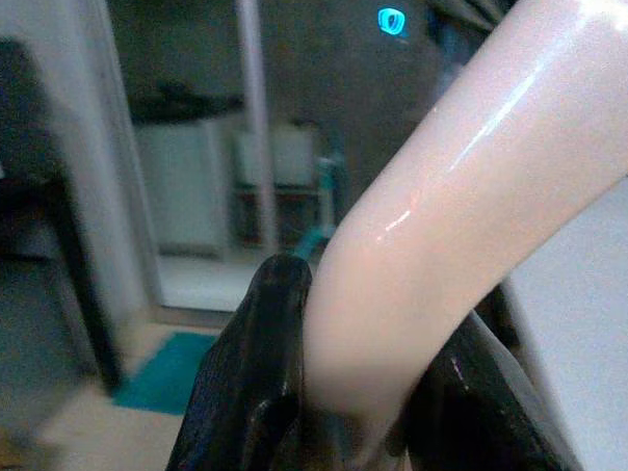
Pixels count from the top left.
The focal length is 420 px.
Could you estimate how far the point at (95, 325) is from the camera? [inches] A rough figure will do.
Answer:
41 inches
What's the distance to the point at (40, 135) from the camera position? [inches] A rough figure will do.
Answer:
36 inches
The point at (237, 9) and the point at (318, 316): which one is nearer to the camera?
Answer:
the point at (318, 316)
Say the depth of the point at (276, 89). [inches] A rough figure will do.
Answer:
41 inches
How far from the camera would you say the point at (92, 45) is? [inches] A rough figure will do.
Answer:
41 inches
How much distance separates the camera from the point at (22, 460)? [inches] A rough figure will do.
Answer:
36 inches
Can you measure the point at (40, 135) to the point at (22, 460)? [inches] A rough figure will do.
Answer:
28 inches
